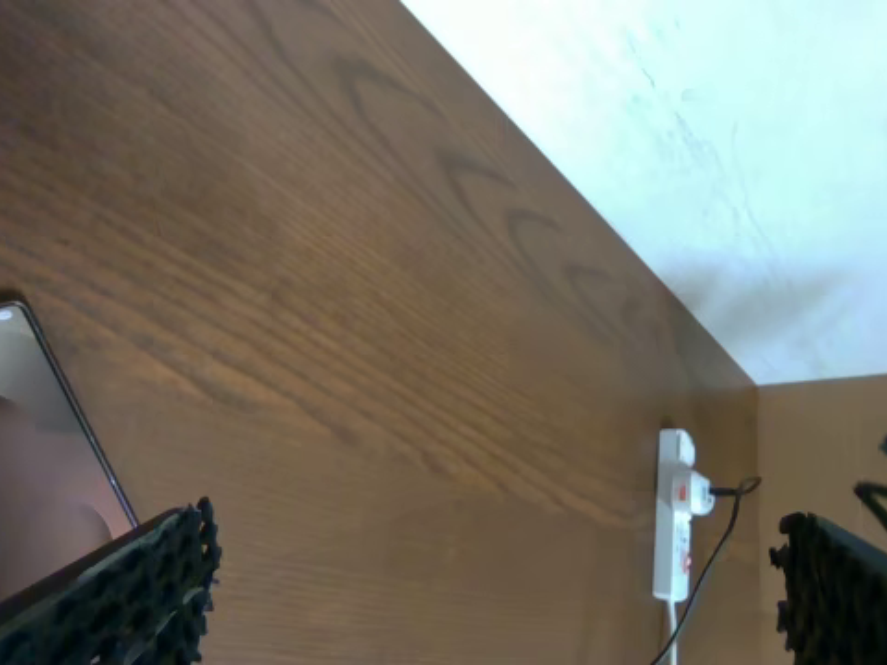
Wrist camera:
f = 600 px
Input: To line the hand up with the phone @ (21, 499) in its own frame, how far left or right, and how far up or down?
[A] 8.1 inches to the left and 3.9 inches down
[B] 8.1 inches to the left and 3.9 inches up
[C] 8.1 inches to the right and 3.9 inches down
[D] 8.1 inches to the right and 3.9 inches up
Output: A
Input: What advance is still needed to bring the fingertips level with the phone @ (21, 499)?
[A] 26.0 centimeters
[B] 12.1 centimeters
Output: B
